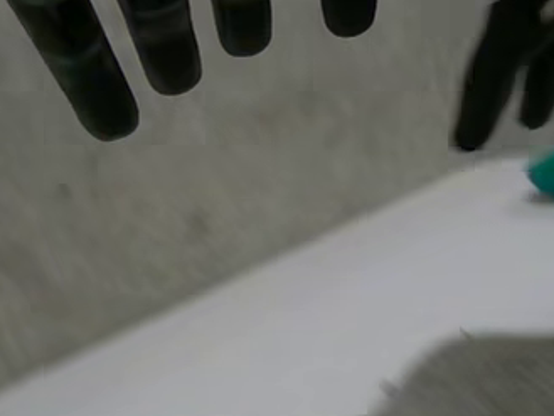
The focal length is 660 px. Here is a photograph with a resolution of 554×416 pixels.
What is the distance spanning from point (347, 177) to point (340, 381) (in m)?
0.466

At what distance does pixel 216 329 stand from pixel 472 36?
602 mm

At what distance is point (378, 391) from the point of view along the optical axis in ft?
1.175

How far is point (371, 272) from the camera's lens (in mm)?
580

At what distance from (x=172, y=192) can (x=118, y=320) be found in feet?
0.466

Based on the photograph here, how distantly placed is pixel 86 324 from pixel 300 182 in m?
0.287

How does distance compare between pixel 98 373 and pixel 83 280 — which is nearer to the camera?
pixel 98 373

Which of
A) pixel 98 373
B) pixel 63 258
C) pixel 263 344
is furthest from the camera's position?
pixel 63 258

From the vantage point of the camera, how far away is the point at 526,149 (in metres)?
0.996

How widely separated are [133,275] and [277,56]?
0.294 metres

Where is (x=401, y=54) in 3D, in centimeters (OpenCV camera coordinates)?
(16.3, -19.9, 87.3)

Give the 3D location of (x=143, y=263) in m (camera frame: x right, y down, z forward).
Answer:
(-0.134, 0.058, 0.696)

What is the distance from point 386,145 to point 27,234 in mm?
441

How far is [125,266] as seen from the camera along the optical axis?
68.7 centimetres

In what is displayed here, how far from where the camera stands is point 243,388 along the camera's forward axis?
428 millimetres

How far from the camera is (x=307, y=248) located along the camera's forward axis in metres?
0.764

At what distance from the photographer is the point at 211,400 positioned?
0.425 m

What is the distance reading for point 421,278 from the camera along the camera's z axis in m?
0.517

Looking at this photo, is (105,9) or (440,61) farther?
(440,61)

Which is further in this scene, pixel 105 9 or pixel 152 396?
pixel 105 9

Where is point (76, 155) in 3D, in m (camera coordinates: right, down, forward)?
(-0.188, -0.047, 0.668)

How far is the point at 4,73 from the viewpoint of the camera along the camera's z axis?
64.0 cm

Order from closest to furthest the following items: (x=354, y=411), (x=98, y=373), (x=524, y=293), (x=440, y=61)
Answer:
(x=354, y=411)
(x=524, y=293)
(x=98, y=373)
(x=440, y=61)
